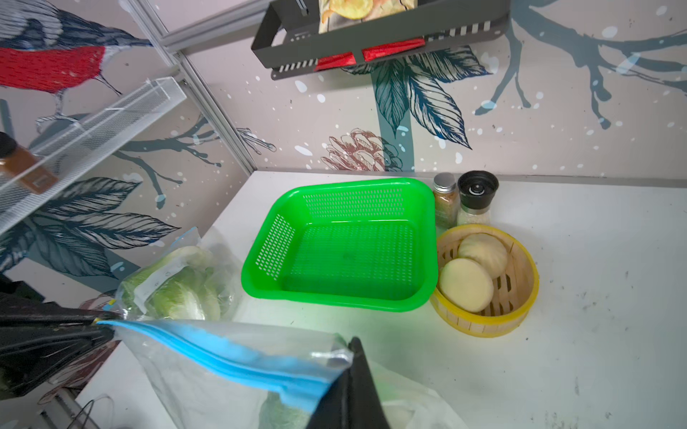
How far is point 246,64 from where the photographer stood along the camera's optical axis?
663 mm

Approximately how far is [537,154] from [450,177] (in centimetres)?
26.3

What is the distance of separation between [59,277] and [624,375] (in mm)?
1039

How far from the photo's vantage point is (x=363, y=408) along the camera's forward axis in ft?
0.203

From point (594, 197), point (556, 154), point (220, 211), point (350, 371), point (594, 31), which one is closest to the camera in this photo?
point (350, 371)

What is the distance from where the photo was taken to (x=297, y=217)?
0.633m

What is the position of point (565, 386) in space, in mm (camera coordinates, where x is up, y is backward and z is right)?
(-221, -325, 298)

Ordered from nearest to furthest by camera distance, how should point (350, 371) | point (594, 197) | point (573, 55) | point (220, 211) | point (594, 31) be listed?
point (350, 371), point (594, 31), point (573, 55), point (594, 197), point (220, 211)

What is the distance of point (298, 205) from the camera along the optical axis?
62.1cm

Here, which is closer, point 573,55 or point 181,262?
point 573,55

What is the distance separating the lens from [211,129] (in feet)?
2.695

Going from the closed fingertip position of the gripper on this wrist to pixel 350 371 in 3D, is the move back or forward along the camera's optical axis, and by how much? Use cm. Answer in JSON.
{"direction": "back", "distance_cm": 2.1}

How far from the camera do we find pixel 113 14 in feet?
1.898

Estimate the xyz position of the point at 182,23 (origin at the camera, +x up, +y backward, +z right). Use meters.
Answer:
(0.456, -0.622, -0.421)

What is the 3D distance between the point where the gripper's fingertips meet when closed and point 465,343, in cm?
38.1

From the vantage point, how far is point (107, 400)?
0.509 meters

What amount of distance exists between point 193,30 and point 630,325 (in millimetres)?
988

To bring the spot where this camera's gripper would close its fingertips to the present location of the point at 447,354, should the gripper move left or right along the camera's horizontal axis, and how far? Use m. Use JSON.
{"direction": "right", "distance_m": 0.164}

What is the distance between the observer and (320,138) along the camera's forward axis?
75.4cm

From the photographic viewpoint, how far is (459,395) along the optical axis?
0.351 metres

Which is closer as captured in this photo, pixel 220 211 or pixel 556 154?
pixel 556 154

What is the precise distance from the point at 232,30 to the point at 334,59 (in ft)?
1.034

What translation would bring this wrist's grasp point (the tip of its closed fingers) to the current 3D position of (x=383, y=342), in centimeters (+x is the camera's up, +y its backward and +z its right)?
(-16.4, -32.9, 6.8)

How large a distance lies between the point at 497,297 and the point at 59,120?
0.931 metres

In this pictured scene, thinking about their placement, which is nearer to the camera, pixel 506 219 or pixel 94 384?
pixel 506 219

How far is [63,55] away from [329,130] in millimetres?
603

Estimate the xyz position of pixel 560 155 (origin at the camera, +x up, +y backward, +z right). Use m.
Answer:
(0.117, -0.533, 0.478)
